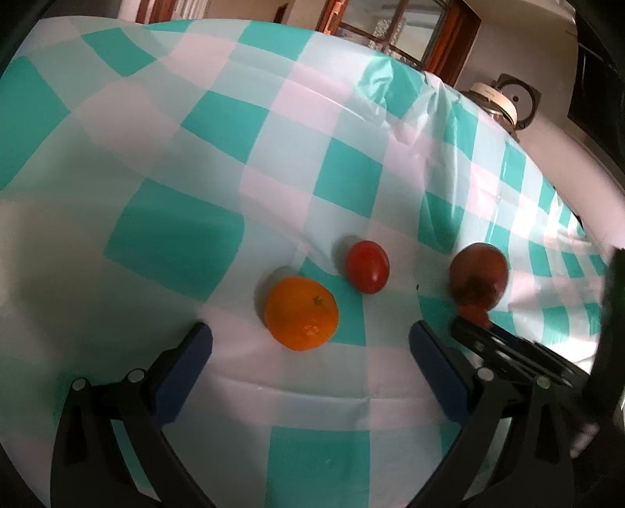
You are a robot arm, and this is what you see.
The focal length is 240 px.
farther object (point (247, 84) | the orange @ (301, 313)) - point (247, 84)
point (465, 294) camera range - 17.9 cm
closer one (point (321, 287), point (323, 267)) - point (321, 287)
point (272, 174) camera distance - 16.7 cm
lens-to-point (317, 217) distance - 18.1 cm
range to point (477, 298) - 16.9 cm
